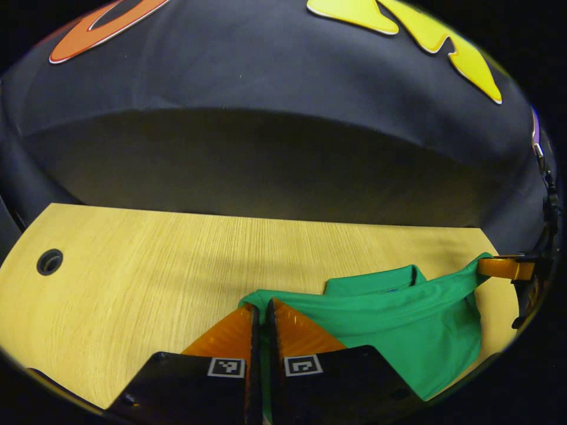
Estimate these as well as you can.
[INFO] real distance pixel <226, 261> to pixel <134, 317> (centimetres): 13.9
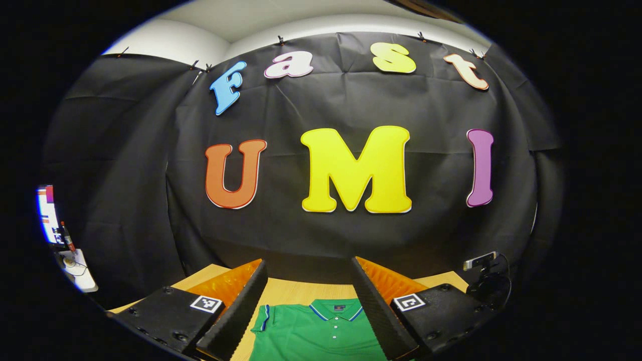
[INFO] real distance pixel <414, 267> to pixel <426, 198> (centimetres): 29.5
